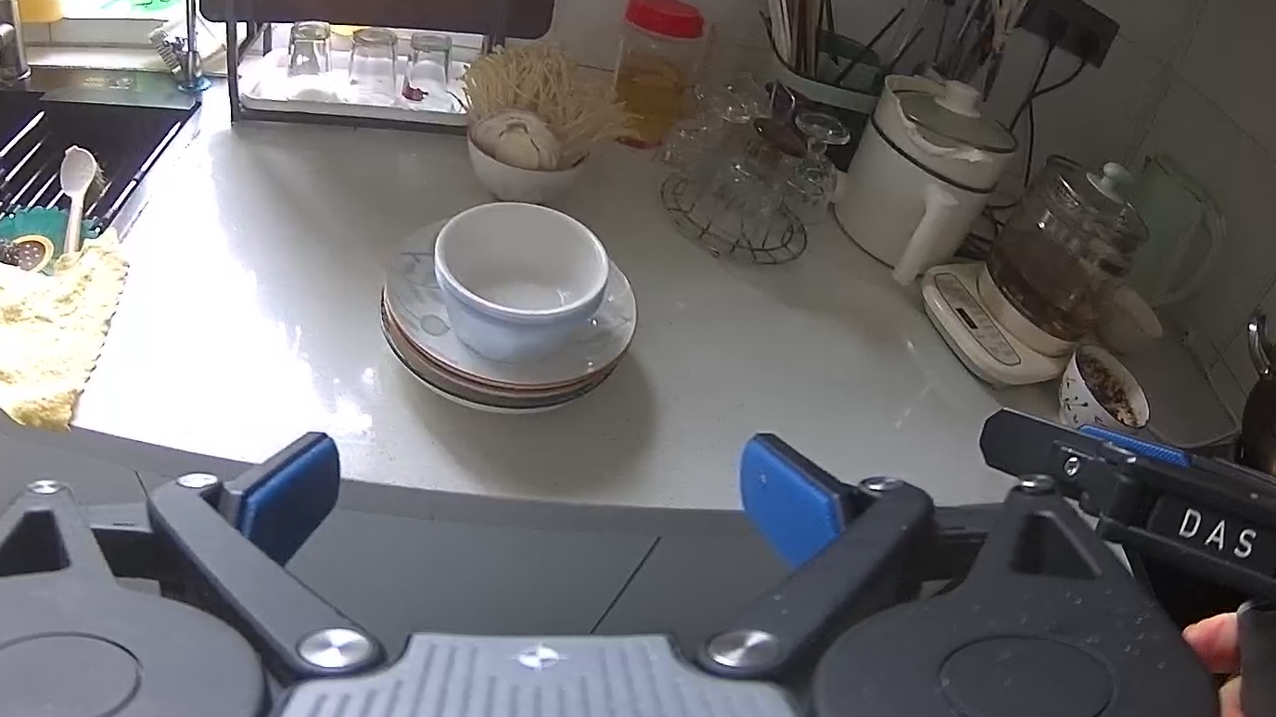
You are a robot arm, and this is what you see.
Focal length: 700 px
(1) To centre the yellow cloth at (10, 337) in the photo, should the yellow cloth at (10, 337) be slid left or right, as seen from the camera?
Solution: right
(2) If the robot turns its camera a little to the right, does the yellow cloth at (10, 337) move toward the middle of the view?
Solution: no
(3) Moving the small white dish at (412, 287) the least distance sideways to touch a side border, which border, left or right, would it touch?
Solution: left
